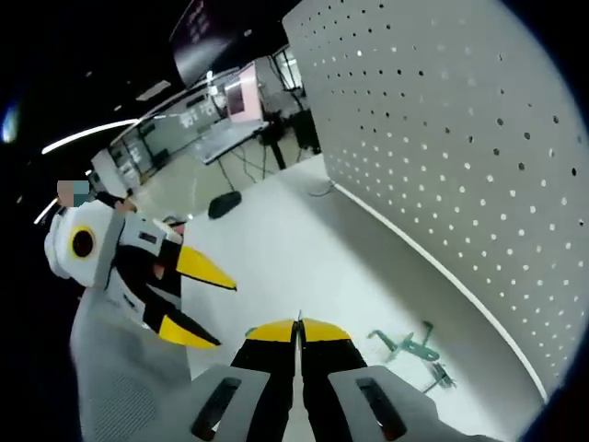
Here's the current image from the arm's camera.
**How far is pixel 418,342 to the upright pegboard at 442,138 in centimetres? A rough figure will do.**
21

**What is the distance between the green hook assembly at 409,348 and pixel 194,201, measured point to point in centimetres? A rough figure will do.**
319

**Of the upright pegboard at 442,138 and the green hook assembly at 409,348, which sits deeper in the scene?**
green hook assembly

**Along the viewing direction, how far away is pixel 211,76 in centimetres? A rough figure will do.**
366

**From pixel 182,144, how far is pixel 386,82 in centimetres? A rough figure will do.**
566

**From this vantage point, how far off is pixel 182,144 in centimetres? A rough figure will do.**
429

**What depth would a depth sensor at the camera report for pixel 355,68 in centimetres? A rough figure will do.**
17

**ok so pixel 386,82 and pixel 290,65, which one is further away from the camera in this shot**
pixel 290,65

